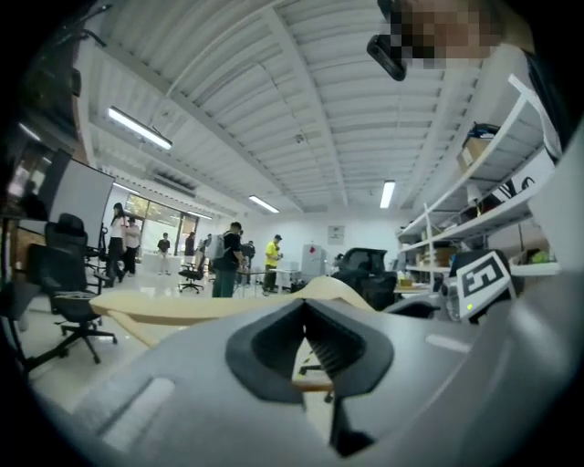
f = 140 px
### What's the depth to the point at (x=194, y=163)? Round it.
2.4 m

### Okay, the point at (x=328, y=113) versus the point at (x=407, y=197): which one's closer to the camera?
the point at (x=328, y=113)

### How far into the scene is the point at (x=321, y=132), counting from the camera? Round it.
1.5 m

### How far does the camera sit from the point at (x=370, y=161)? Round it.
2.1 m

